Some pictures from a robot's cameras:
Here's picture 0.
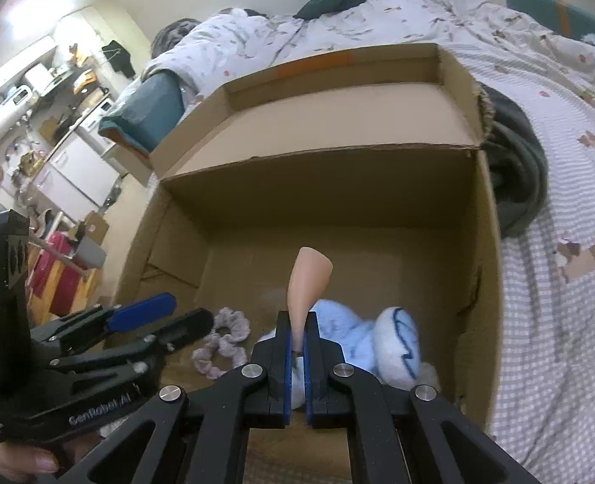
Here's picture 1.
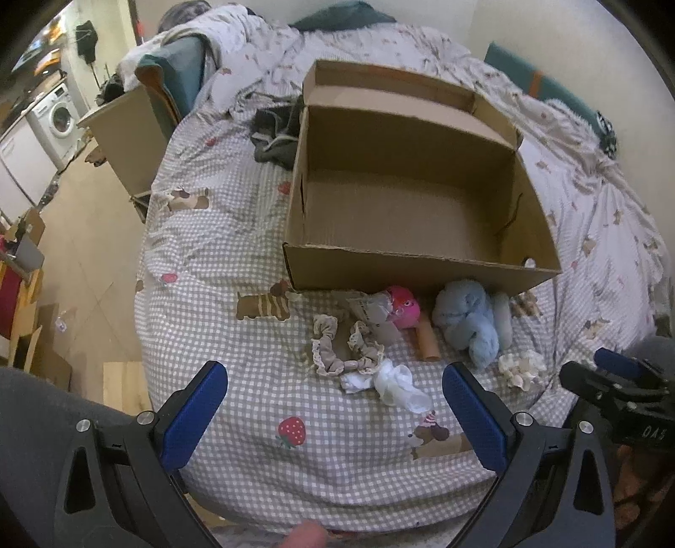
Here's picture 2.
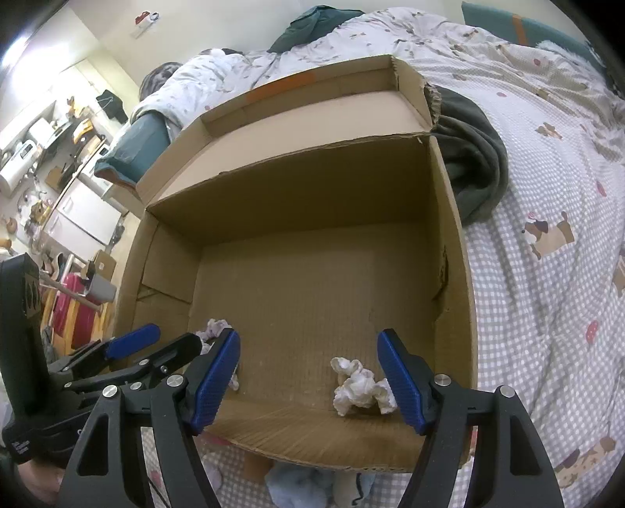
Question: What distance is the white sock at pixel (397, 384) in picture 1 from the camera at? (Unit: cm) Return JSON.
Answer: {"result_cm": 18}

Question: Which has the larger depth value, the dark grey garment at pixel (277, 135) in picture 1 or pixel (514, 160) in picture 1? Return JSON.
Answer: {"result": "dark grey garment at pixel (277, 135) in picture 1"}

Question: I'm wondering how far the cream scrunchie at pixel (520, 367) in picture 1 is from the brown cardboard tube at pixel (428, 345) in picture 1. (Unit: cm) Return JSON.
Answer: {"result_cm": 10}

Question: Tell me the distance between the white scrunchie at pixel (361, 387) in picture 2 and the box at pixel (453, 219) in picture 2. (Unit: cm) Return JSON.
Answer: {"result_cm": 12}

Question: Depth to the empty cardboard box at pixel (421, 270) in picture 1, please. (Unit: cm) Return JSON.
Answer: {"result_cm": 21}

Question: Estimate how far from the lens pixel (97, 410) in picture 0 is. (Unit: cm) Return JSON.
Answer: {"result_cm": 7}

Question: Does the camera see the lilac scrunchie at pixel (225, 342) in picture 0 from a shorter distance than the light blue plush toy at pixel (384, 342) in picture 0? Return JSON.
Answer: {"result": false}

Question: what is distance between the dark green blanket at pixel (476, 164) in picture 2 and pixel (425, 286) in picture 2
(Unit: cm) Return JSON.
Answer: {"result_cm": 13}

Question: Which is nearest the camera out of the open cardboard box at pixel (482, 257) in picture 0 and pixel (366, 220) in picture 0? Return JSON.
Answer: {"result": "open cardboard box at pixel (482, 257) in picture 0"}

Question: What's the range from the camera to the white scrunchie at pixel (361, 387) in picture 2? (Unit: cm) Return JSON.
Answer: {"result_cm": 14}

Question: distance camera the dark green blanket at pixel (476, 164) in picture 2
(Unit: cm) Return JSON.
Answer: {"result_cm": 17}

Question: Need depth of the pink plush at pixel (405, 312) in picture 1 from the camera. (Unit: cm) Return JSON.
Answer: {"result_cm": 22}

